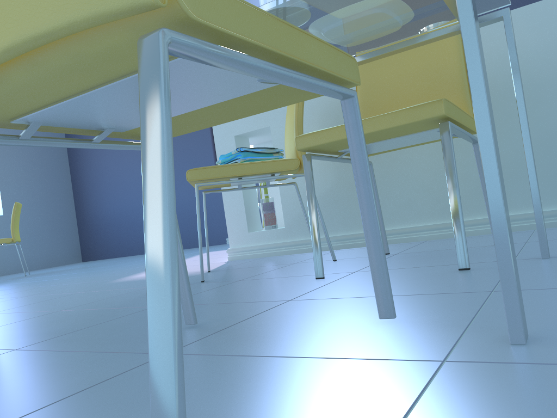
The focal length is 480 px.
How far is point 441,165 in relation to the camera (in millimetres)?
1911

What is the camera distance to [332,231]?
217 cm

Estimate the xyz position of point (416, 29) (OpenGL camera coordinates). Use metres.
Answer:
(0.34, 0.44, -1.18)

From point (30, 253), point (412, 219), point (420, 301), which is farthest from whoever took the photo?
point (30, 253)

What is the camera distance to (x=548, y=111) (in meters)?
1.71

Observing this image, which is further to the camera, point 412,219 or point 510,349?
point 412,219

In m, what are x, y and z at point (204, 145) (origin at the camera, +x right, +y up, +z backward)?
(-0.82, 0.71, -5.34)

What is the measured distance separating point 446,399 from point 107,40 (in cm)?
41

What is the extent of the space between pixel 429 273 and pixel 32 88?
0.88 m

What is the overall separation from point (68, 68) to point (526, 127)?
3.12 ft

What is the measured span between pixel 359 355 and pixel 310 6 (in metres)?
0.70

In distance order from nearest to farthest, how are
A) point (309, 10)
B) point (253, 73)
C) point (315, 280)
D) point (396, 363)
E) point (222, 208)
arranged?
point (253, 73) < point (396, 363) < point (309, 10) < point (315, 280) < point (222, 208)

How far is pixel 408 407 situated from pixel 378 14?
2.92 feet

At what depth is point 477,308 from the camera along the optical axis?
690mm

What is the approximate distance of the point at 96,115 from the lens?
60 centimetres

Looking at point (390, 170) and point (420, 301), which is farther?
point (390, 170)

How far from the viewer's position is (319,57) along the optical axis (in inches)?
22.5

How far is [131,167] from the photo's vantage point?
596cm

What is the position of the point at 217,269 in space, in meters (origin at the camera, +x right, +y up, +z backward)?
(-0.26, -0.26, -2.03)

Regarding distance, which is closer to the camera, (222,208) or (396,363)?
(396,363)

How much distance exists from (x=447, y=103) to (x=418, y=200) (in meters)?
0.94

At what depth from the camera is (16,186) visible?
5.92 meters

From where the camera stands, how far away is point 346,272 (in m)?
1.30
